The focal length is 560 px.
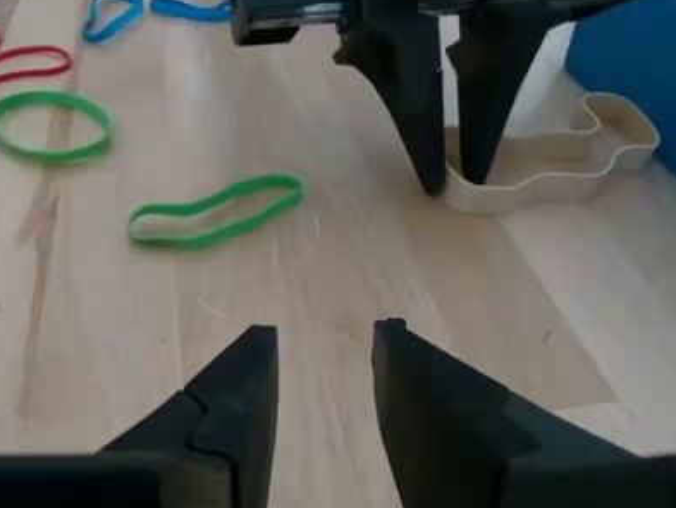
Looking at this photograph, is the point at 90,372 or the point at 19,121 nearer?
the point at 90,372

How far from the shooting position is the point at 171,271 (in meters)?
0.21

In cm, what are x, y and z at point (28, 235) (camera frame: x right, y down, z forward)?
(-12.1, -0.7, 20.5)

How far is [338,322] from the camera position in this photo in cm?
20.5

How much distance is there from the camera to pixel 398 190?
10.44 inches

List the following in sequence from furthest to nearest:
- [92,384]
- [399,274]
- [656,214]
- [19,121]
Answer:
[656,214] > [19,121] > [399,274] > [92,384]

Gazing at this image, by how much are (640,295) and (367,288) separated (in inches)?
4.52

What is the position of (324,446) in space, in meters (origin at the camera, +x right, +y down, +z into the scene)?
(-0.005, 0.058, 0.171)

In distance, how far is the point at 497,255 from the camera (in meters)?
0.24

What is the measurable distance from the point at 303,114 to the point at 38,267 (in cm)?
16.0

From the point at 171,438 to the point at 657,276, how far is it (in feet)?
0.81

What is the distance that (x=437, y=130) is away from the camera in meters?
0.25

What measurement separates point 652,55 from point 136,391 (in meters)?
0.31

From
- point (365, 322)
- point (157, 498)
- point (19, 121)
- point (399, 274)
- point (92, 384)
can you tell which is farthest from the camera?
point (19, 121)

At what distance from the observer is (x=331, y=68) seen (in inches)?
13.50

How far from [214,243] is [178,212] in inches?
0.84

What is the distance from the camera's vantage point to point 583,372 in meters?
0.21

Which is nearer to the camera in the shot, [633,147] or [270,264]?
[270,264]

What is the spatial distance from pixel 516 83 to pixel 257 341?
0.20 m

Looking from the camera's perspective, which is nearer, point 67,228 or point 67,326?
point 67,326

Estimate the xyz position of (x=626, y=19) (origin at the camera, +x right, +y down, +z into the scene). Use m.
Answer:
(0.160, -0.131, 0.330)

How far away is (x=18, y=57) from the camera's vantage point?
0.29m

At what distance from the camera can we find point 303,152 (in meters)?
0.27
